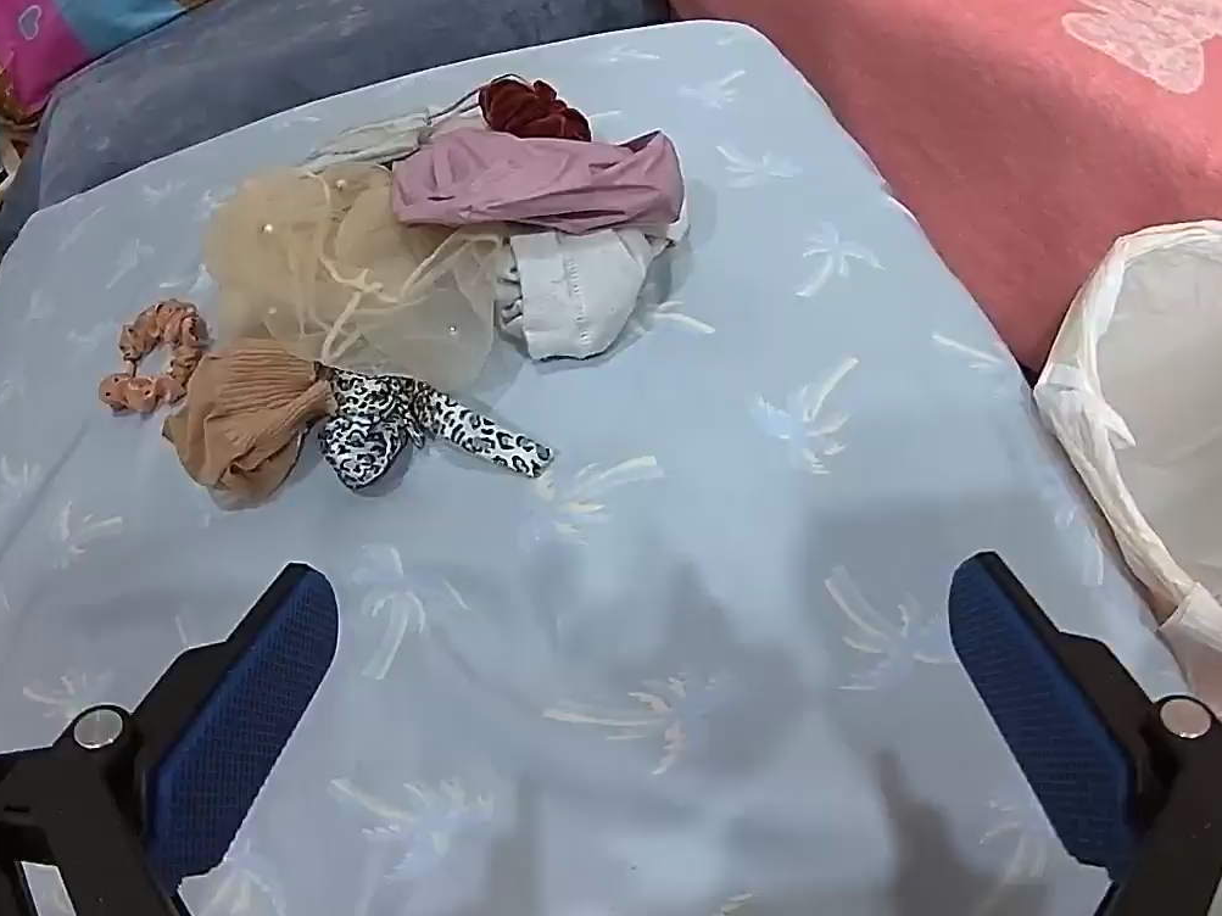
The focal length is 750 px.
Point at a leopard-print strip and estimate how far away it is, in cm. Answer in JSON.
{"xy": [422, 436], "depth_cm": 29.3}
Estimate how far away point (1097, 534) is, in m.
0.233
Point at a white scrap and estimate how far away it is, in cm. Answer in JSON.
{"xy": [580, 296], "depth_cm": 29.9}
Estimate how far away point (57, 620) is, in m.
0.247
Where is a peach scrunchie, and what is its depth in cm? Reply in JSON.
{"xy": [148, 357], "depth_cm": 35.4}
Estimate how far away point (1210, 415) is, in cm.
37.3
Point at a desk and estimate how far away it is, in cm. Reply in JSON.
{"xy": [629, 710], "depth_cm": 21.7}
